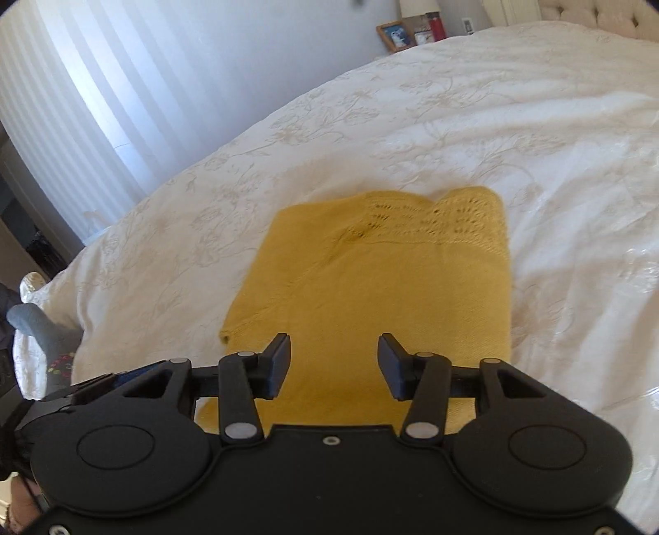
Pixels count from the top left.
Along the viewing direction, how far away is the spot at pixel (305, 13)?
105.3 centimeters.
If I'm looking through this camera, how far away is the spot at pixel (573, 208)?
21.1 centimeters.
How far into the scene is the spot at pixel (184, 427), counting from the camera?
5.3 centimeters.
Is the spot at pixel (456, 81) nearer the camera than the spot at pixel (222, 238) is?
No.
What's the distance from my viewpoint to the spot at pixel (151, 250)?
44.6 centimeters.
